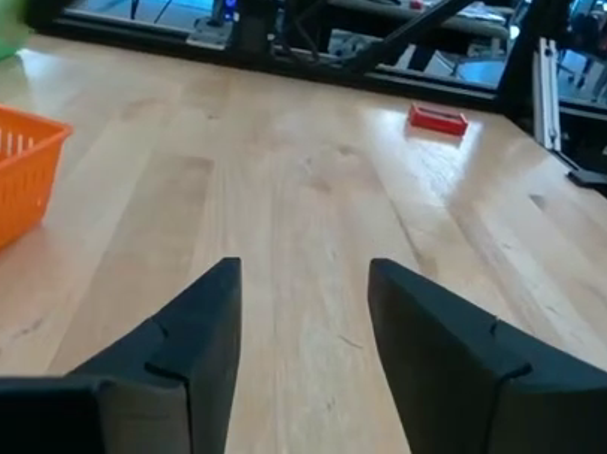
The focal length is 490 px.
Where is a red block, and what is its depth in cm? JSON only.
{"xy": [437, 120], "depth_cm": 53.9}
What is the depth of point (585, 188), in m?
0.47
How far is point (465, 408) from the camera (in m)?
0.07
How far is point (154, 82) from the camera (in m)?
0.52
